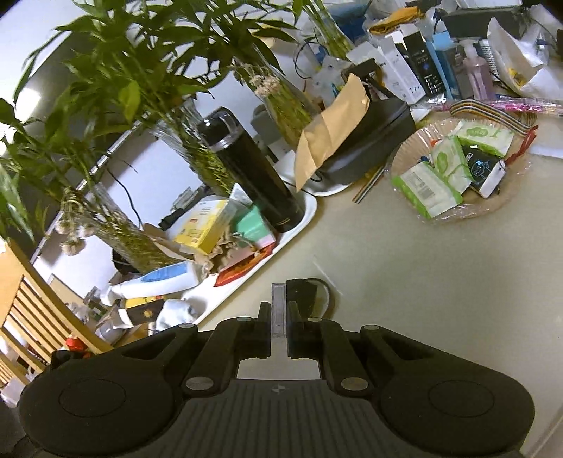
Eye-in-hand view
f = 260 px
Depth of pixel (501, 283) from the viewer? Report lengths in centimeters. Pixel (501, 283) is at a depth of 19.6 centimeters.
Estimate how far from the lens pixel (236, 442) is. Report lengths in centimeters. Looking through the camera, pixel (236, 442) is about 3.7 centimeters away.
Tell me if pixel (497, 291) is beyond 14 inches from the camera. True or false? False
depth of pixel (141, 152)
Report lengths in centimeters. The range from the camera to pixel (141, 152) is 90.4 centimeters.
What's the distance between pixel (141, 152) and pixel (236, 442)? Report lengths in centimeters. The actual distance between pixel (141, 152) and pixel (236, 442) is close to 109.5 centimeters.
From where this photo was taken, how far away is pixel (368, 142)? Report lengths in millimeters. Pixel (368, 142) is at a depth of 378 millimeters.
